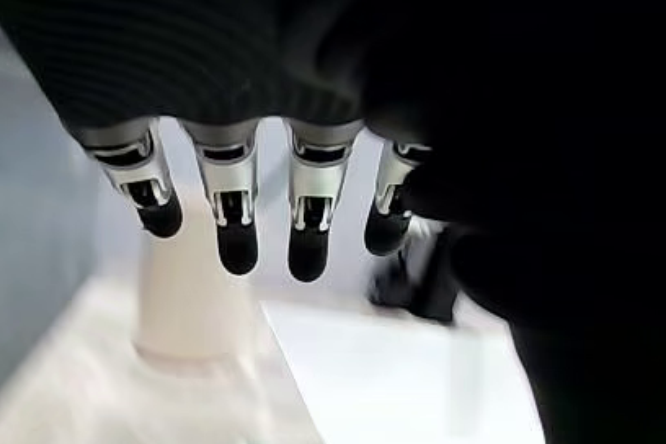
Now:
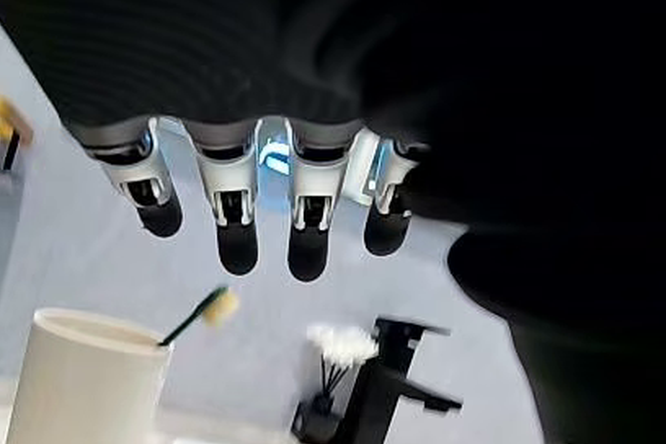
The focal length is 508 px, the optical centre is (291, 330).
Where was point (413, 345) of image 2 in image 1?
hidden
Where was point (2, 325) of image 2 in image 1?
[103, 216]
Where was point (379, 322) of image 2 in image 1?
hidden
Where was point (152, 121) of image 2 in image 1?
on the gripper
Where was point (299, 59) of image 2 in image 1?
on the gripper
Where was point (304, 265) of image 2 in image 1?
on the gripper
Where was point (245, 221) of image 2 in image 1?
on the gripper
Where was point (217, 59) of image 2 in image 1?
on the gripper
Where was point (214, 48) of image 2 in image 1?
on the gripper
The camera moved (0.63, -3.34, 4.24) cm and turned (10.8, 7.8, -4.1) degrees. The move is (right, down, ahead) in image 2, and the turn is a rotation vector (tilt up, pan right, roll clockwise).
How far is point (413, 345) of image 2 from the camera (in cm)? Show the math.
Same point in image 1: hidden, so can't triangulate
Depth ≈ 59.0 cm
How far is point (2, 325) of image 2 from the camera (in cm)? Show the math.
Same point in image 1: (103, 216)
Lens distortion: small
Without the rotation = (103, 216) rotated by (-10.8, -7.8, 4.1) degrees = (32, 294)
Disparity in y = 294 − 325 = -31 px
Pixels from centre = 294 − 330 = -36 px
Depth = (focal length × move down − pixels from centre × move ahead) ÷ disparity = (508 × (-3.34) − (-36) × 4.24) ÷ (-31) = (-1696.72 − (-152.64)) ÷ (-31) = -1544.08 ÷ (-31) = 49.8 cm
